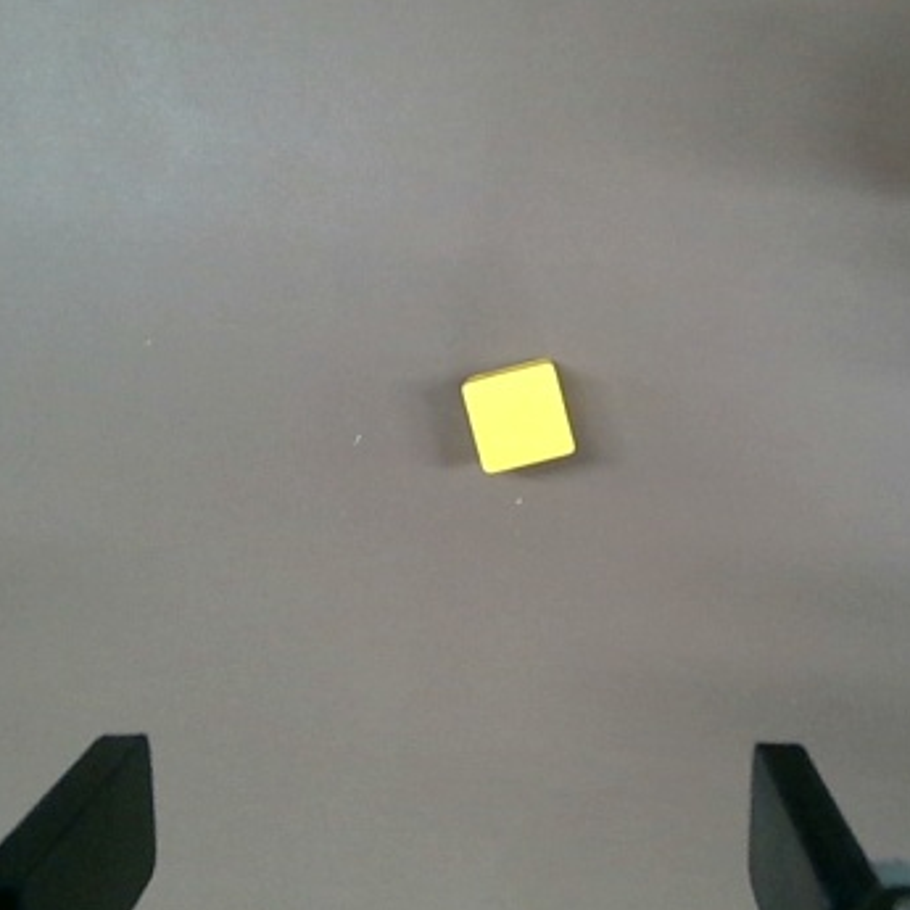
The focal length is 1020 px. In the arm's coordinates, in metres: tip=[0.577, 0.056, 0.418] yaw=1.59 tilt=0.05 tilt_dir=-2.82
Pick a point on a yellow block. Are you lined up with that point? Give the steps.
Yellow block: pixel (518, 418)
Where the gripper would land: (512, 463)
Offset right in the picture ≈ 0.002 m
Offset up in the picture ≈ 0.024 m
Picture right, in the arm's axes = (cos(yaw), sin(yaw)) = (cos(1.59), sin(1.59)) = (-0.019, 1.000)
Picture up, in the arm's axes = (-sin(yaw), cos(yaw)) = (-1.000, -0.019)
Move = offset right · picture right + offset up · picture up = 0.002 · (-0.019, 1.000) + 0.024 · (-1.000, -0.019) = (-0.024, 0.002) m
Target = tip + move = (0.577, 0.056) + (-0.024, 0.002) = (0.553, 0.058) m
Distance to move = √((-0.024)² + 0.002²) = 0.024 m
Lined up (within 0.02 m)? 0.024 ≥ 0.02, so no
